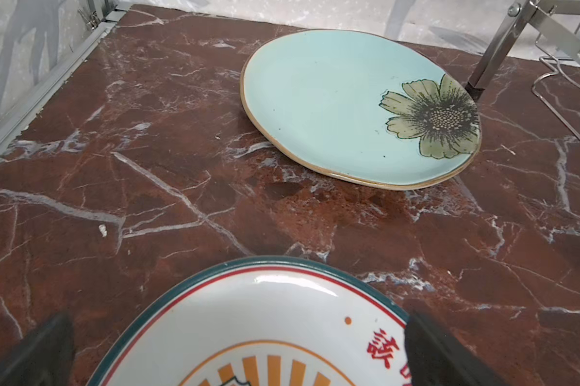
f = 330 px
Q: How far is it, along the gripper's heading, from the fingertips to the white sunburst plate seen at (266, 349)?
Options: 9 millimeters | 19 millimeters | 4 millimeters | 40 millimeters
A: 40 millimeters
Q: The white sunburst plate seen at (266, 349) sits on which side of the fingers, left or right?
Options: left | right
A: right
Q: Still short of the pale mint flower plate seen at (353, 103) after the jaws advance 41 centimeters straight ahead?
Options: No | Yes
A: No
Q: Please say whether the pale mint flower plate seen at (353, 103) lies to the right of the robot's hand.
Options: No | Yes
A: Yes
